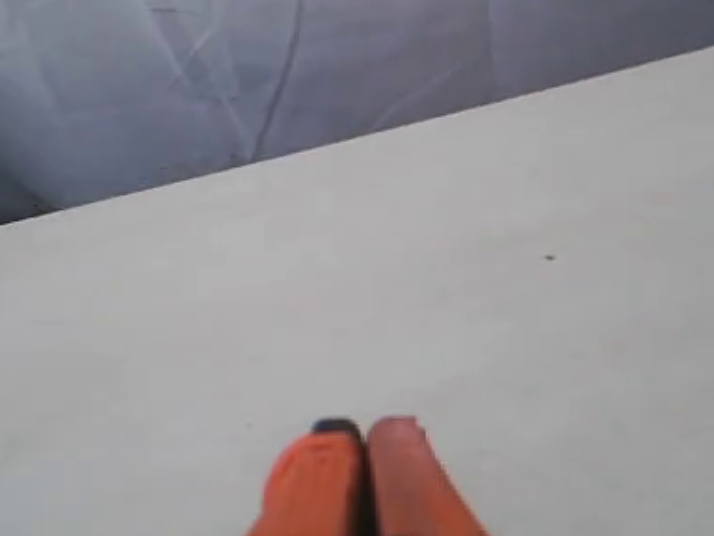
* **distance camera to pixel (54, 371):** 56 cm
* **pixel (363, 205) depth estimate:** 66 cm
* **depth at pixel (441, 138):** 71 cm
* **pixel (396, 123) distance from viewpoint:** 90 cm
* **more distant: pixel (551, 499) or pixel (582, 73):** Pixel (582, 73)
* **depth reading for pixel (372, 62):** 85 cm
